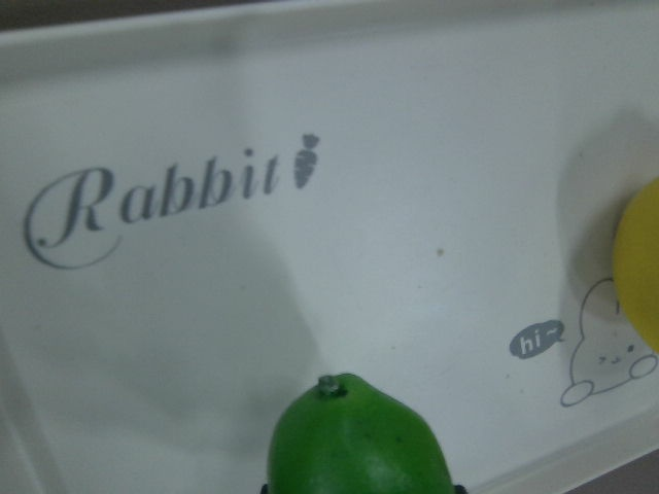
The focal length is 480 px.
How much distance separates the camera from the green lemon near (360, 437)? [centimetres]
12.4 centimetres
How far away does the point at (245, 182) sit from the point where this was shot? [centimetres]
14.8 centimetres
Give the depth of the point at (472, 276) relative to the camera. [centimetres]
18.7 centimetres
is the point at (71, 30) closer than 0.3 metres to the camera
yes
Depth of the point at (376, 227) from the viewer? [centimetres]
16.7 centimetres
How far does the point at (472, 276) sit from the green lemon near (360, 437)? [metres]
0.087 metres
